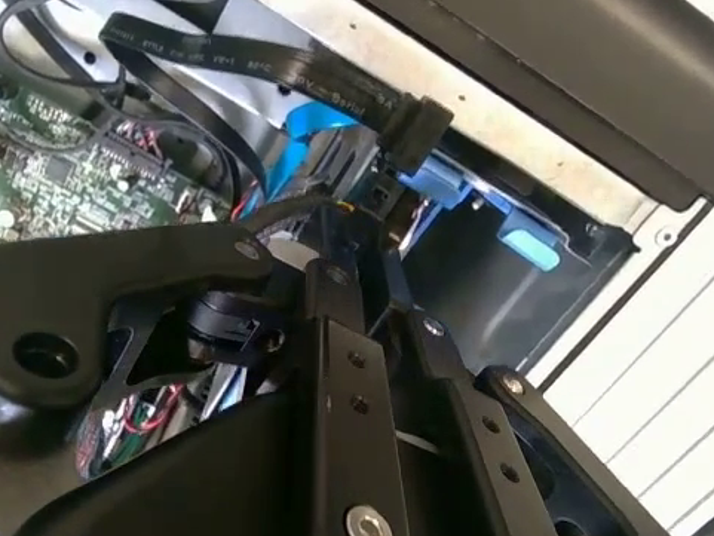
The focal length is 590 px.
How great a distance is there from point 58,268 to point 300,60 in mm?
58

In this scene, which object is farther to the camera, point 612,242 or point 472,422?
point 612,242

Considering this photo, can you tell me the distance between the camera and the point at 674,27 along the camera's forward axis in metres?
0.129

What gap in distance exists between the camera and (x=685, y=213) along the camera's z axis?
0.143 m

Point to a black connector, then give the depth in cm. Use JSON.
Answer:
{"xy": [413, 125], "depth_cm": 10.8}

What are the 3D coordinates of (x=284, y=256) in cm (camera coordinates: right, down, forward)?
(-1.6, -0.3, 12.8)

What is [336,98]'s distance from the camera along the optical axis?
0.111 meters

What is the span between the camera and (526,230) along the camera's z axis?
0.152 metres

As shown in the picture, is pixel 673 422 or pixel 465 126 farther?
pixel 673 422

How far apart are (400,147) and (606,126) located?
54 mm

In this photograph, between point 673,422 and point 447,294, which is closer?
point 447,294

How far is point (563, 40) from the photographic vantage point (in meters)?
0.126

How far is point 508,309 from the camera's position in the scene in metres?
0.196

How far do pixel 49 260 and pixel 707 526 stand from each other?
79.5cm

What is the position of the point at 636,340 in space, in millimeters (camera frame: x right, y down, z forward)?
(163, 43, 350)

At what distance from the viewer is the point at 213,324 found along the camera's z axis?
10.5 centimetres

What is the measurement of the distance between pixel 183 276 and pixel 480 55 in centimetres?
7.9

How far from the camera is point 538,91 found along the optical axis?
130mm

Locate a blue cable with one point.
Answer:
(302, 141)
